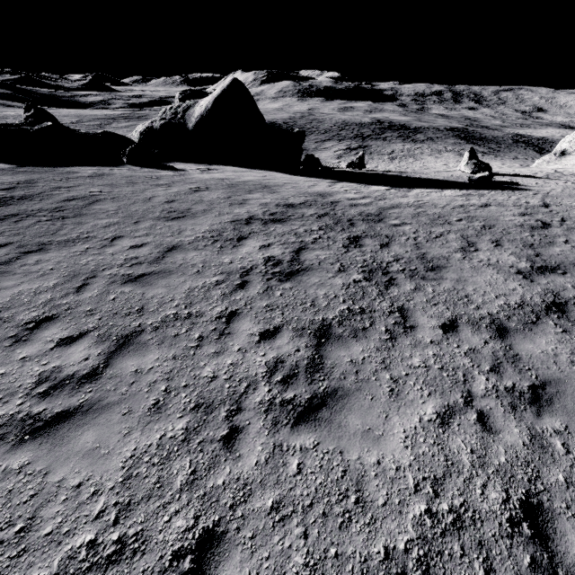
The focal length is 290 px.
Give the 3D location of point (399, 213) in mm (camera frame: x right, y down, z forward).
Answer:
(4936, -3271, 12688)

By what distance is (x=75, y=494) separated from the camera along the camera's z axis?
3.75 m

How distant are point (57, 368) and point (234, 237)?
20.4 ft

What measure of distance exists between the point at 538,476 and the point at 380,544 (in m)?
2.57

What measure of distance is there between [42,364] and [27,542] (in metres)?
3.03

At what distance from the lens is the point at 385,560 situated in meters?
3.31

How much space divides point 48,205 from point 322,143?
54.0 metres

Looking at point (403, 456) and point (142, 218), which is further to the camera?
point (142, 218)

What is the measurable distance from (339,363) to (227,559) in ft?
11.0

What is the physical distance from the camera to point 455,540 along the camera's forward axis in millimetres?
3473

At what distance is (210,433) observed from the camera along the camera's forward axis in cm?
446

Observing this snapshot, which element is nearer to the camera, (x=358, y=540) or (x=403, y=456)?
(x=358, y=540)

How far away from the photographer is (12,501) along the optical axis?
12.0 ft

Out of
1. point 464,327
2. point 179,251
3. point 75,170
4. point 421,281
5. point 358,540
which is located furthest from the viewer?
point 75,170

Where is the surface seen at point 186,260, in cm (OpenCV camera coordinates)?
(-305, -83, 866)

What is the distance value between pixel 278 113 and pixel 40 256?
85125 mm

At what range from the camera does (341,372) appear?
216 inches

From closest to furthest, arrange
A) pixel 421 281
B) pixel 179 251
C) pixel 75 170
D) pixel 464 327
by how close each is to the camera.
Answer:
pixel 464 327
pixel 421 281
pixel 179 251
pixel 75 170

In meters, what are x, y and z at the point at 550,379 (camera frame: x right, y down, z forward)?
(5.01, 1.76, 5.48)

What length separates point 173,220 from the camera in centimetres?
1101

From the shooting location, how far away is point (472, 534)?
3525 millimetres

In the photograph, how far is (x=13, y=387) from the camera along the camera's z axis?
16.5 feet

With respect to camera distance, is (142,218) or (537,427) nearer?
(537,427)
